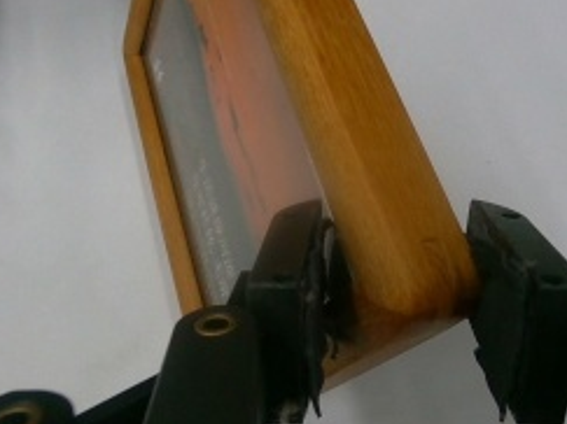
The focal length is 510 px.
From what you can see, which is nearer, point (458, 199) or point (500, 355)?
point (500, 355)

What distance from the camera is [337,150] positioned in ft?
0.29

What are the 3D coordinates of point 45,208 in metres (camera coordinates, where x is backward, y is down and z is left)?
(-0.218, -0.001, 0.095)

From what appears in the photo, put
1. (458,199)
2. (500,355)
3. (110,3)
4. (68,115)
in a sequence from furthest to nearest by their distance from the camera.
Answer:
1. (110,3)
2. (68,115)
3. (458,199)
4. (500,355)

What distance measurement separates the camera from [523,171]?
0.727ft

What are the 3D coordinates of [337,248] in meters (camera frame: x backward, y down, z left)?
(-0.091, 0.006, -0.010)

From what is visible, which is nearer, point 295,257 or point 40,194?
point 295,257

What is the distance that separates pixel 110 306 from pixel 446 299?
15.2 cm

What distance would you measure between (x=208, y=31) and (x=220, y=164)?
40 mm

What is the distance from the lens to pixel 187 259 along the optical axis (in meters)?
0.20

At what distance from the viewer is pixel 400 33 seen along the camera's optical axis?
0.841 ft

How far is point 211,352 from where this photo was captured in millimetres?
67

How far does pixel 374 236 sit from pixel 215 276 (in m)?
0.10

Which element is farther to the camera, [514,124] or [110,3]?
[110,3]

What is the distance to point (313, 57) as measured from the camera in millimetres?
95

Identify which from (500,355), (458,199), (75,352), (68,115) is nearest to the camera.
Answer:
(500,355)

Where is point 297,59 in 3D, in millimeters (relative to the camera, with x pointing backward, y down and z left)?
(-97, -29, -3)

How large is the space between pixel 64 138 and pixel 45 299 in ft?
0.23

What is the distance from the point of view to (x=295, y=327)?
74 mm

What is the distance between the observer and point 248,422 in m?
0.06

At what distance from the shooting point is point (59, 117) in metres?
0.24

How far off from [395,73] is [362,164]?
6.86 inches
